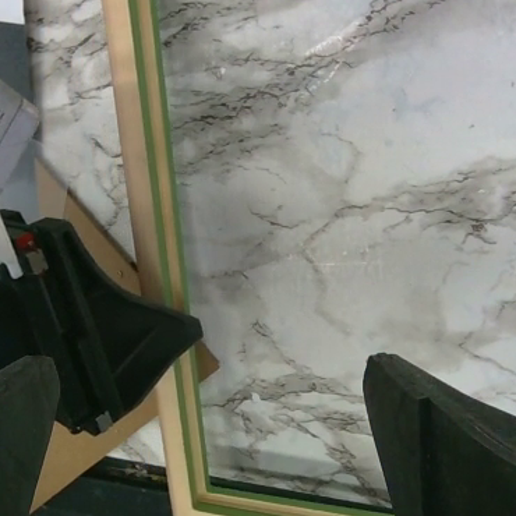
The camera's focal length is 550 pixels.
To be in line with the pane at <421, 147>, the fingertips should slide 10 cm to the right.
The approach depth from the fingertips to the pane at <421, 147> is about 15 cm.
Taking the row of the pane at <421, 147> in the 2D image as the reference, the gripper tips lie below it.
